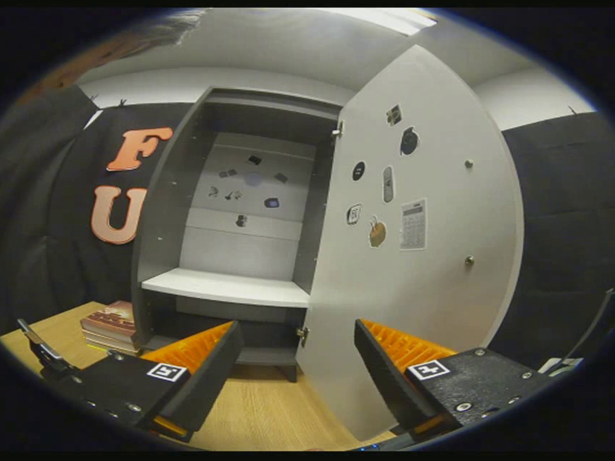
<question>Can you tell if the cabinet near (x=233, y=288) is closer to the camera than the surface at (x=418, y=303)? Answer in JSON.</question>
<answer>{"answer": false}</answer>
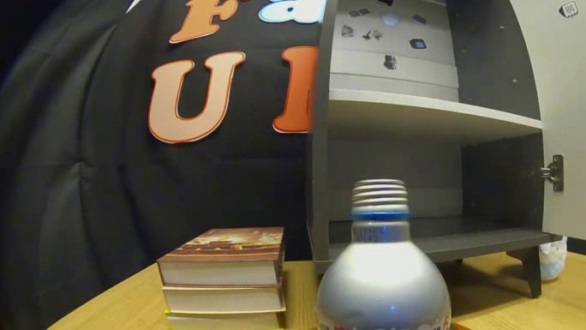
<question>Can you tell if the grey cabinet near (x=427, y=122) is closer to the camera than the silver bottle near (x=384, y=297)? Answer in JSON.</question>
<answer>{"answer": false}</answer>
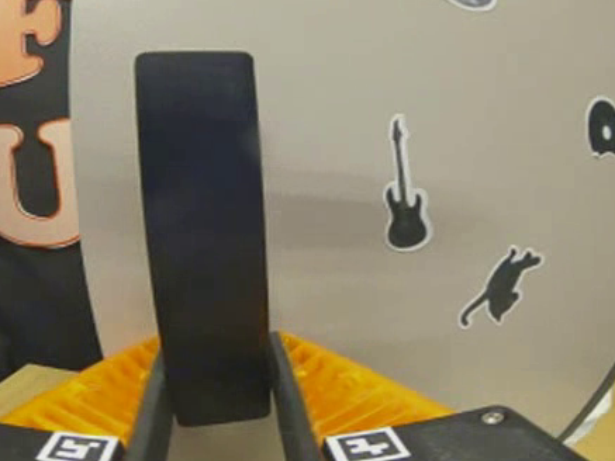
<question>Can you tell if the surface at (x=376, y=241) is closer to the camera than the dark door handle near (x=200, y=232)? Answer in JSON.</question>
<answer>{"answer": false}</answer>
